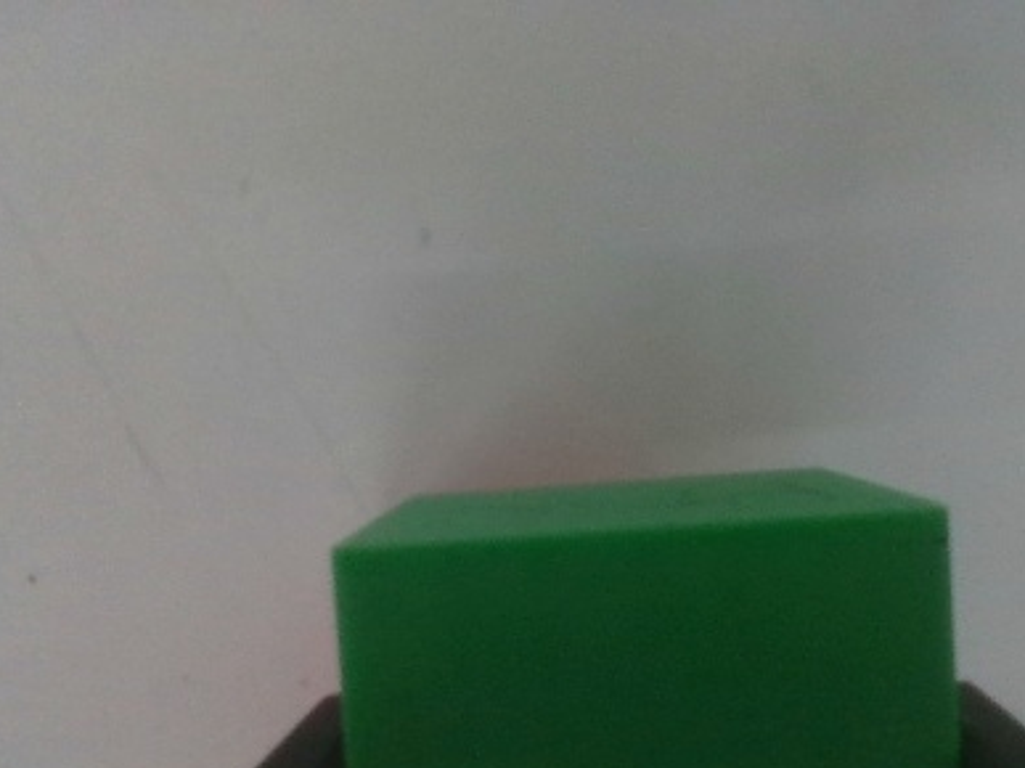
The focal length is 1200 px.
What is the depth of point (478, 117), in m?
0.209
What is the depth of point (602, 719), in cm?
10.9
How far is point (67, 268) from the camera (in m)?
0.197
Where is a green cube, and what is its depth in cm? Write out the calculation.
Position in the image: (650, 703)
Edge pixels: (345, 729), (954, 708)
Apparent size = √((954 - 345)² + (729 - 708)²) = 609 px
Real size ≈ 5.3 cm
Distance from the camera = focal length × real size / apparent size = 1200 × 5.3 / 609 = 10.4 cm
